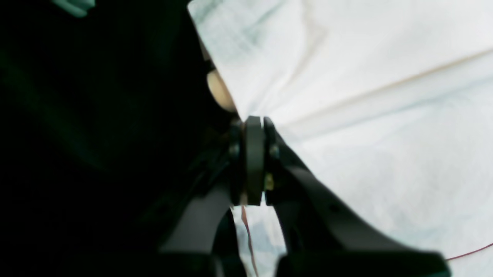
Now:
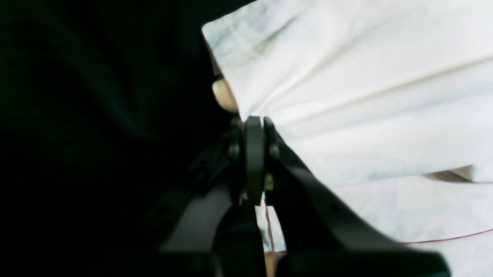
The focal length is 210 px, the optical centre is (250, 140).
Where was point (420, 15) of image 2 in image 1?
[395, 35]
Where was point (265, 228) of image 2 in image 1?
[247, 262]
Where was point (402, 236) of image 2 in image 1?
hidden
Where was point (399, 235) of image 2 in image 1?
hidden
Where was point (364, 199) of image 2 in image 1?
hidden
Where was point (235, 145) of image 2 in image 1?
on the gripper
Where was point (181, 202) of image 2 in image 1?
on the gripper
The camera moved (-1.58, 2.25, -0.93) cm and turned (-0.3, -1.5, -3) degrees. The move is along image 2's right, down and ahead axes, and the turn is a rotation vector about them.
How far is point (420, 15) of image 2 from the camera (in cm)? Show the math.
Match in image 1: (395, 35)
Lens distortion: small
Without the rotation = (395, 35) rotated by (0.3, 1.5, 3) degrees = (409, 40)
Parallax in y = 40 − 15 = 25 px
Pixels from centre = 40 − 140 = -100 px
Depth = (focal length × move down − pixels from centre × move ahead) / parallax = (210 × 2.25 − (-100) × (-0.93)) / 25 = (472.5 − 93) / 25 = 379.5 / 25 = 15.2 cm
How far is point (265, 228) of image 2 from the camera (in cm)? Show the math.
Match in image 1: (247, 262)
Lens distortion: small
Without the rotation = (247, 262) rotated by (0.3, 1.5, 3) degrees = (246, 260)
Parallax in y = 260 − 228 = 32 px
Pixels from centre = 260 − 140 = 120 px
Depth = (focal length × move down − pixels from centre × move ahead) / parallax = (210 × 2.25 − 120 × (-0.93)) / 32 = (472.5 − (-111.6)) / 32 = 584.1 / 32 = 18.3 cm
